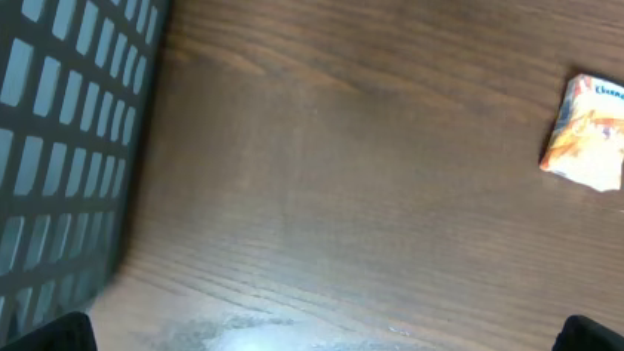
### I need the actual distance from the point at (352, 249) to the point at (589, 255), not the on-screen one. Give it in inches. Roughly is fine. Use a full sentence.
The distance separating the point at (352, 249) and the point at (589, 255) is roughly 7 inches.

### I need the actual distance from the point at (227, 150) to the point at (183, 21), not the on-screen one. Give it in inches. Roughly is fine. Use a full sentence.
The distance separating the point at (227, 150) and the point at (183, 21) is roughly 4 inches.

### I need the actual distance from the point at (472, 262) to the point at (320, 104), not the on-screen one. Give it in inches. Roughly is fine. Use a full sentence.
The distance separating the point at (472, 262) and the point at (320, 104) is roughly 7 inches.

### Say the depth of the point at (352, 249). Give it in inches. Roughly is fine. Use a full sentence.
The point at (352, 249) lies at roughly 15 inches from the camera.

### Please tell me the depth of the point at (472, 262) as seen from the camera. Give it in inches. Roughly is fine. Use a full sentence.
The point at (472, 262) lies at roughly 14 inches from the camera.

